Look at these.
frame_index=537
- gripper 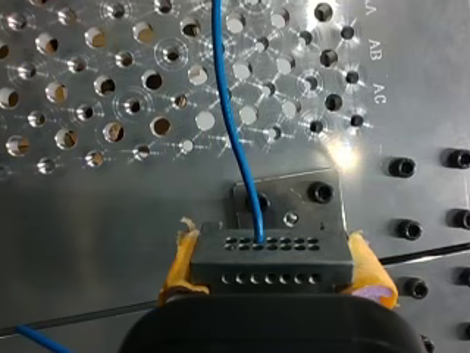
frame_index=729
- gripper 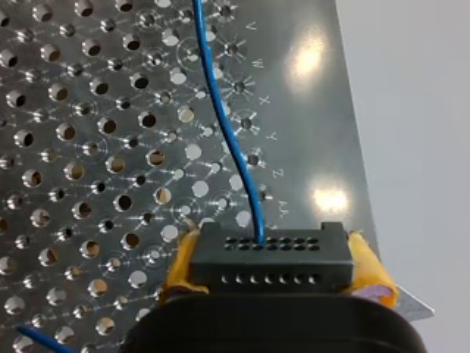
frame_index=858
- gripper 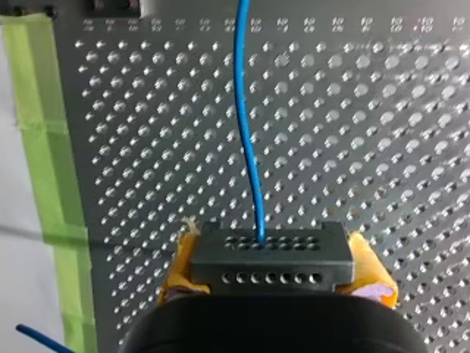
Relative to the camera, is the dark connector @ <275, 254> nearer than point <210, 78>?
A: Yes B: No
A
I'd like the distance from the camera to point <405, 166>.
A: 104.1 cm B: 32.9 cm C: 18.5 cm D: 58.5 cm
B
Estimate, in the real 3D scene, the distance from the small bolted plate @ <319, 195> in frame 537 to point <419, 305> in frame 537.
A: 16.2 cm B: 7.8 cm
B
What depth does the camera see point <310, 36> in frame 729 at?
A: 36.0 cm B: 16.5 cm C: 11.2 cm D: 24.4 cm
D
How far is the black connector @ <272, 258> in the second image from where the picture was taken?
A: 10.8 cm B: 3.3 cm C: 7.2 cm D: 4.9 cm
A
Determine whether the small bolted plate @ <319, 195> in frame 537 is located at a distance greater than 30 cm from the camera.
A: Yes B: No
B
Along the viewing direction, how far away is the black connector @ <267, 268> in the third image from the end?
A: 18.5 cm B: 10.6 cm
B
